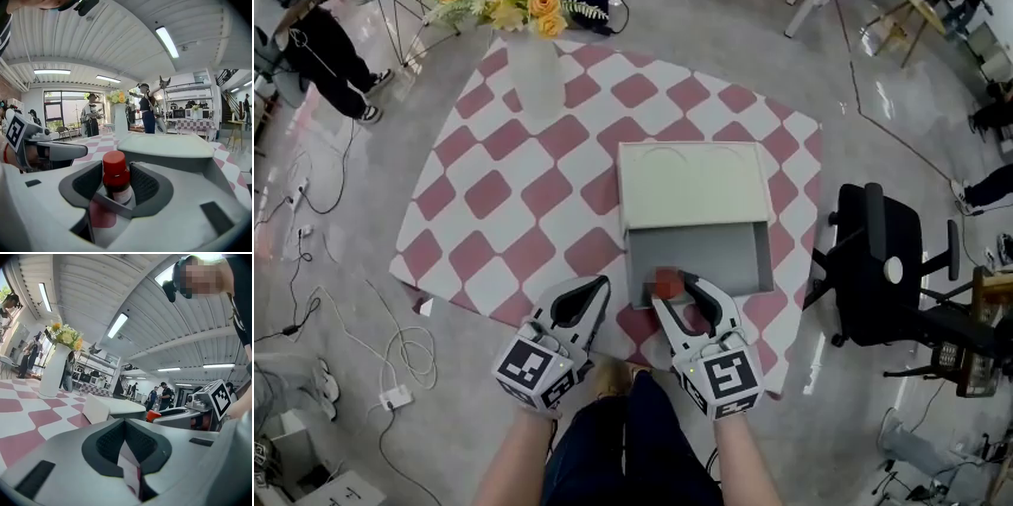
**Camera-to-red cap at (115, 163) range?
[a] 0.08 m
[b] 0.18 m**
a

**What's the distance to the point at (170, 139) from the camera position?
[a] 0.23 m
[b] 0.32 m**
a

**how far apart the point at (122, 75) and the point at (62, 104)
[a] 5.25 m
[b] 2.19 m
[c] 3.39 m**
c

